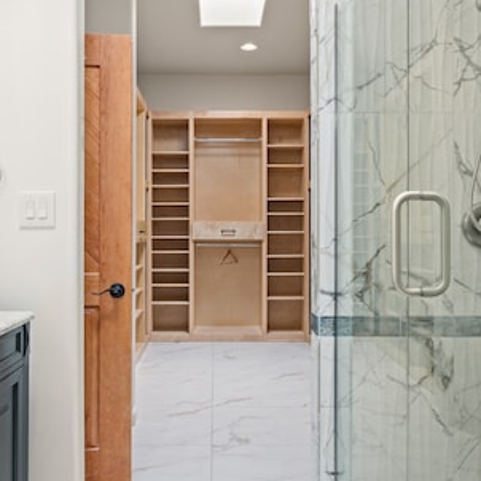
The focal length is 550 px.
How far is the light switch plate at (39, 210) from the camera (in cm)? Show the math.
Endpoints: (36, 191), (36, 229)
Real size ≈ 14.0 cm
Apparent size = 229 − 191 = 38 px
Distance = focal length × real size ÷ apparent size = 550 × 14.0 ÷ 38 = 202.6 cm
